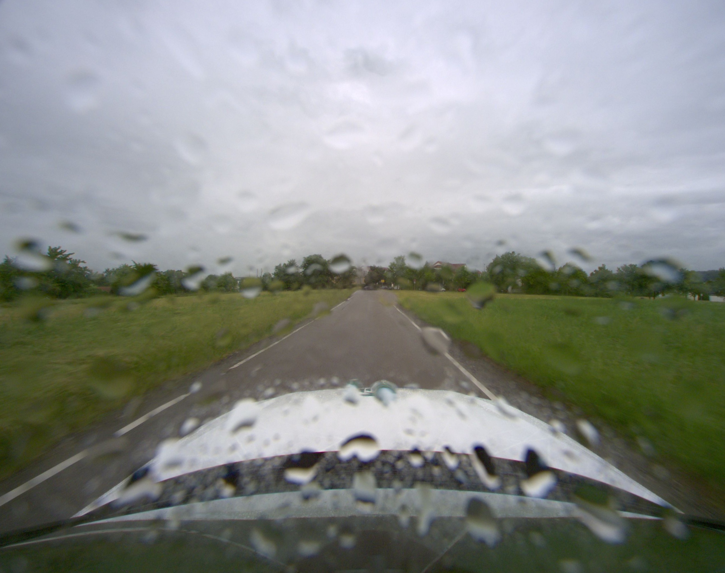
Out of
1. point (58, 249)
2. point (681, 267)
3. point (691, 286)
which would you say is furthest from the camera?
point (681, 267)

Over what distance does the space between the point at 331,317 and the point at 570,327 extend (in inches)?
374

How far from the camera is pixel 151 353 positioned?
4.94m

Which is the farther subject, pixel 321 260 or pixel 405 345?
pixel 321 260

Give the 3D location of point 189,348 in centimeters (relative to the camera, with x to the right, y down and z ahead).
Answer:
(-355, 125, 540)

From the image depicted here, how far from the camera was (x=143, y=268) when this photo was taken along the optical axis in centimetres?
4882

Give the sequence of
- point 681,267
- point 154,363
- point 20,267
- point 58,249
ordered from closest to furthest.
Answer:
1. point 154,363
2. point 20,267
3. point 58,249
4. point 681,267

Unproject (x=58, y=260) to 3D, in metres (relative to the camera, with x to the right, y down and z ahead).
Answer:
(-47.55, -3.62, 41.66)

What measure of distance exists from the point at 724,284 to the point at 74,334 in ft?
333

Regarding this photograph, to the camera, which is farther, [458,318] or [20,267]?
[20,267]

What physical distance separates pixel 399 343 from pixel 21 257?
165 feet

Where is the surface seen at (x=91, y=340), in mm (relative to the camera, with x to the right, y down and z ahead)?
(-7187, 1440, 7057)

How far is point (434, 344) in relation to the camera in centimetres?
722

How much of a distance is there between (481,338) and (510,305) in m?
7.99

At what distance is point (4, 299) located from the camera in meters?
34.7

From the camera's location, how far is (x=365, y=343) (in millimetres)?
7179

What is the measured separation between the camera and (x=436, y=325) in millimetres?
9909

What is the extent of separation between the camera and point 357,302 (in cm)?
2430

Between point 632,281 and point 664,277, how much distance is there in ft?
16.2

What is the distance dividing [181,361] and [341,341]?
366 cm

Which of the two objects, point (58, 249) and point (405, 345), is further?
point (58, 249)

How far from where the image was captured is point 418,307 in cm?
1581

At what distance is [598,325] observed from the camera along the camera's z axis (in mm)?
6964
